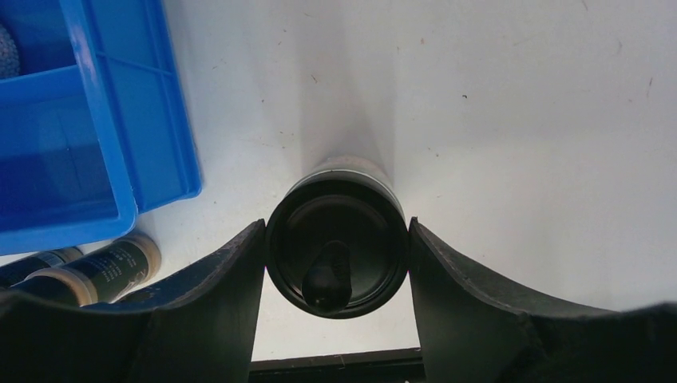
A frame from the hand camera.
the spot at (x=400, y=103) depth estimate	9.3 inches
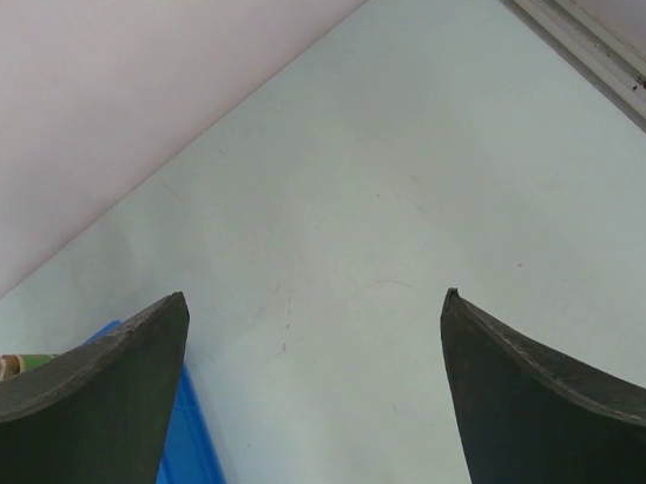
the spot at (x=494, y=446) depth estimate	4.2 inches
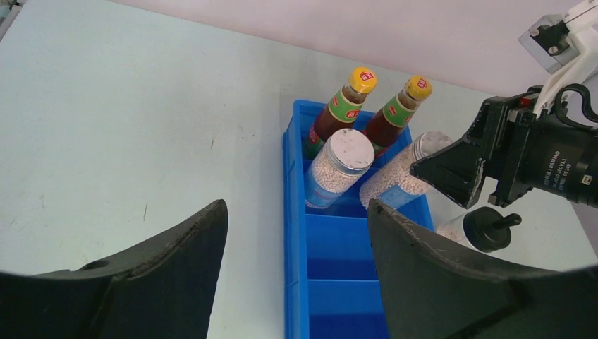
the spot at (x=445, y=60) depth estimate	27.2 inches
